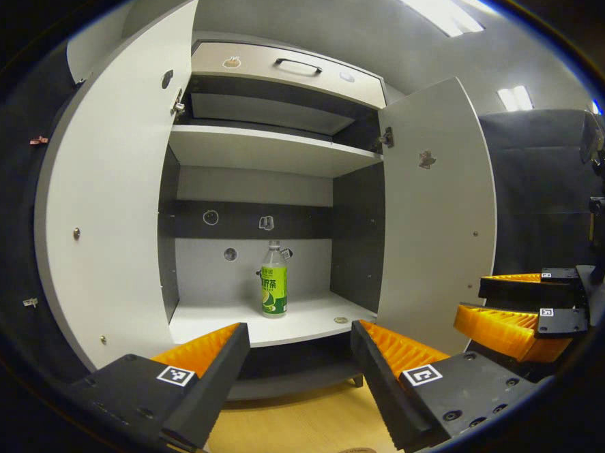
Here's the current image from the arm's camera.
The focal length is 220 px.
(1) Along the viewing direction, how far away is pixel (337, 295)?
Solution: 68.7 cm.
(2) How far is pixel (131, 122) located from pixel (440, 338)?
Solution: 59.9 cm.
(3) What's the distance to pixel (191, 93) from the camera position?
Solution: 39.2 cm.
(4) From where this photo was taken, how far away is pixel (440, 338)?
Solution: 30.7 cm.
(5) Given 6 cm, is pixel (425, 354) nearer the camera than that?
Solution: No.
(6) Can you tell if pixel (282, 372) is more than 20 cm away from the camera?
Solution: Yes.
